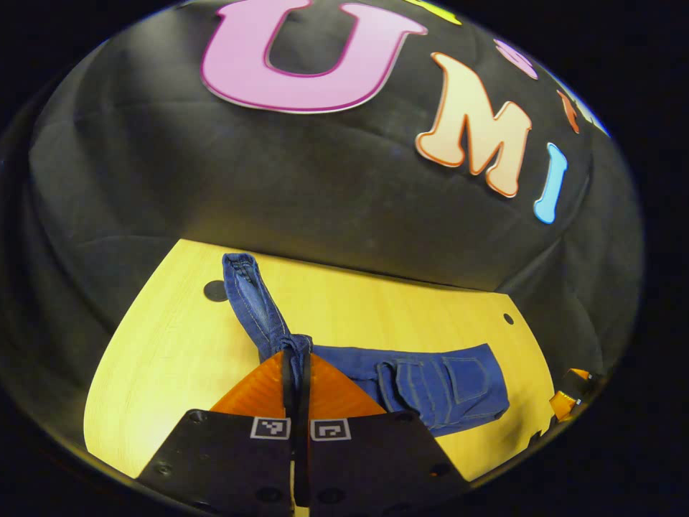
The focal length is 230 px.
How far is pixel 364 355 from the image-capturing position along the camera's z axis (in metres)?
0.37

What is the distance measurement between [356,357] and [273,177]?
1.235 ft

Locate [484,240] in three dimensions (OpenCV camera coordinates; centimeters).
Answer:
(38.0, -5.4, 53.3)

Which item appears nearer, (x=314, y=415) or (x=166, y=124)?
(x=314, y=415)

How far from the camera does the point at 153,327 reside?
259 millimetres

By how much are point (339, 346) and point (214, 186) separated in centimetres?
39.6

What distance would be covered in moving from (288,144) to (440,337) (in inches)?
20.90

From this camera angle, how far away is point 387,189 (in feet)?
1.33

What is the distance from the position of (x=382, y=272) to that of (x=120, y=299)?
787mm

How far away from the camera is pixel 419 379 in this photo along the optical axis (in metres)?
0.32

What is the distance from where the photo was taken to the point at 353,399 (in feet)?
0.29

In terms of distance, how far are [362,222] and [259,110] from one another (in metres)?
0.30

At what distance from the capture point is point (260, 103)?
9.94 inches

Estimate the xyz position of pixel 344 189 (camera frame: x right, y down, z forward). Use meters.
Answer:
(0.004, -0.139, 0.396)

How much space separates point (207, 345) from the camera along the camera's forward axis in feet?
0.92

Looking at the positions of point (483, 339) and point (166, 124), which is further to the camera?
point (483, 339)

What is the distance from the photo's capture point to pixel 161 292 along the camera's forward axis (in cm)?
31.9

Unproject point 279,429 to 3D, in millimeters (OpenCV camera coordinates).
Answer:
(-19, 68, 57)

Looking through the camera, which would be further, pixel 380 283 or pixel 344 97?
pixel 380 283

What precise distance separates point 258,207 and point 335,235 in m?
0.17

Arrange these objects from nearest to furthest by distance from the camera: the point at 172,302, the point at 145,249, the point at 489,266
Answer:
the point at 172,302 < the point at 145,249 < the point at 489,266

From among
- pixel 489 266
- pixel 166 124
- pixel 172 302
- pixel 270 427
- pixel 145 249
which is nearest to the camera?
pixel 270 427

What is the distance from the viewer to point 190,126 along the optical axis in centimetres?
24.7
